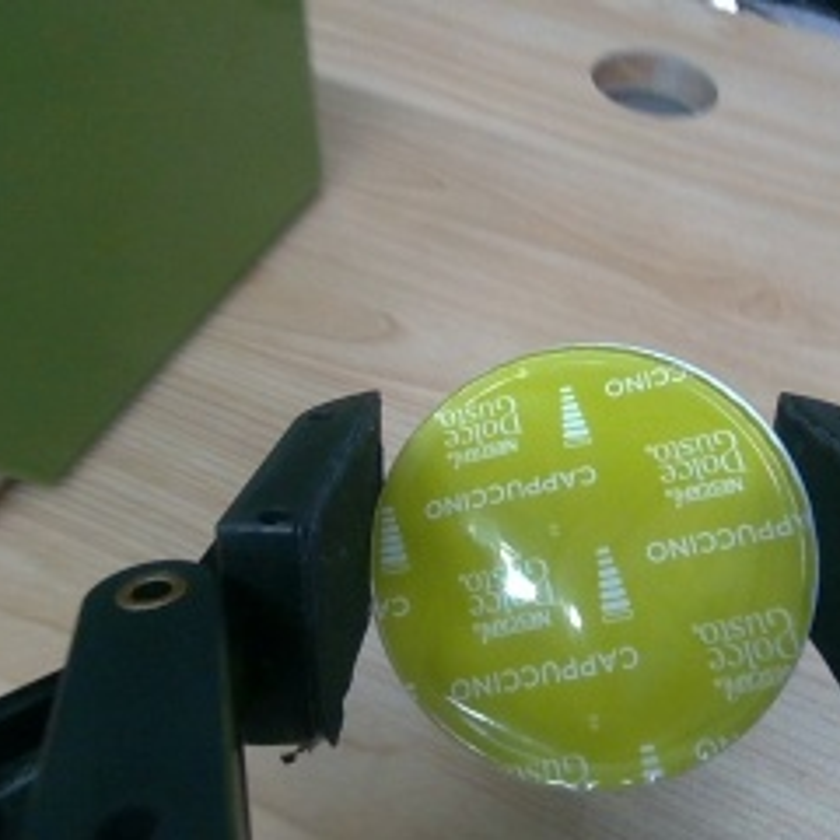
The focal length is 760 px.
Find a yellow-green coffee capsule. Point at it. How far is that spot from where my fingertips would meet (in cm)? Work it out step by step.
Where the fingertips would meet: at (559, 463), depth ~ 11.2 cm
Yellow-green coffee capsule: at (596, 533), depth ~ 7.6 cm
Ahead = object depth - fingertip depth = 7.6 - 11.2 = -3.6 cm
Right of the fingertips ~ 0.1 cm
Down from the fingertips ~ 0.5 cm
Distance = sqrt(ahead**2 + right**2 + down**2) = sqrt((-3.6)**2 + 0.1**2 + 0.5**2) = 3.6 cm
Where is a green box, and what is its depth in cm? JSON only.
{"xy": [40, 162], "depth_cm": 13.2}
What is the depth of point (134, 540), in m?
0.16
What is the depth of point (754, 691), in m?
0.07
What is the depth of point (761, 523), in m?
0.07
